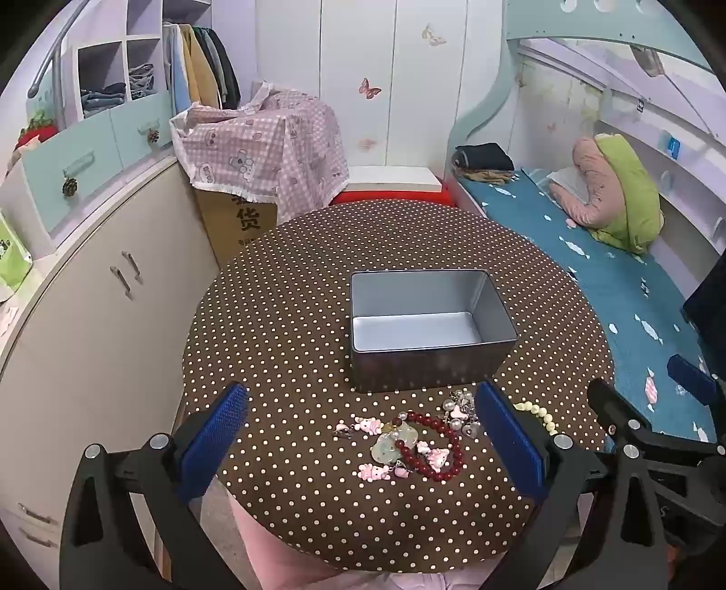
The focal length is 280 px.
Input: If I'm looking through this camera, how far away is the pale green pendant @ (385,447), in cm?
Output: 21 cm.
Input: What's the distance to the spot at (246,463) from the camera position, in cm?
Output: 20 cm.
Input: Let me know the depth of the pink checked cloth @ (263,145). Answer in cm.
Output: 79 cm.
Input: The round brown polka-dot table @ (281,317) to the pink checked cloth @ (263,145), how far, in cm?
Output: 76 cm.
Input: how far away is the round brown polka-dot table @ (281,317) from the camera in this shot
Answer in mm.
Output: 321 mm.
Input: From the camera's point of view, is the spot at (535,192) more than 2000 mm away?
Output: No.
